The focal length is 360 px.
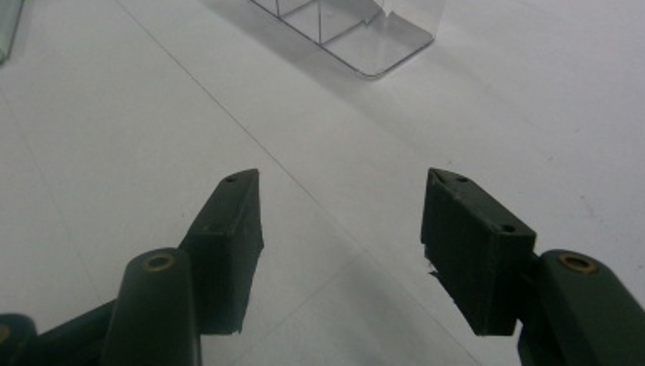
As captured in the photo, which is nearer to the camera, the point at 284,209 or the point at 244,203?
the point at 244,203

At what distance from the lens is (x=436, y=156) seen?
0.574 ft

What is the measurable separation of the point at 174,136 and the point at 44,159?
0.067 metres

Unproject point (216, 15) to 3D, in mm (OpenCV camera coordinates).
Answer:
(-73, -115, 244)

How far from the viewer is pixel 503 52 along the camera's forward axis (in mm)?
215

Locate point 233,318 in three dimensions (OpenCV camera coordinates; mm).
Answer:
(-19, 28, 75)

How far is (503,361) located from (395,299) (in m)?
0.041

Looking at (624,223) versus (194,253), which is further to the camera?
(624,223)

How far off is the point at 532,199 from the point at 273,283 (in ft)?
0.383

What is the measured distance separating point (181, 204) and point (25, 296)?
69 mm

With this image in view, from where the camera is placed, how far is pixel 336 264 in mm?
147

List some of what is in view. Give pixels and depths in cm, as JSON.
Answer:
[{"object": "divided box", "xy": [350, 19], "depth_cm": 19.5}]

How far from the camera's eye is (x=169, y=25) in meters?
0.240

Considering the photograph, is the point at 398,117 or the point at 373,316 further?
the point at 398,117

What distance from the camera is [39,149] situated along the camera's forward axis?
0.183 metres

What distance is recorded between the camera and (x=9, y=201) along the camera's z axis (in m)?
0.166

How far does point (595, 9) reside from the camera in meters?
0.236

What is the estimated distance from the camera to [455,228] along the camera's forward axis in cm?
8.5
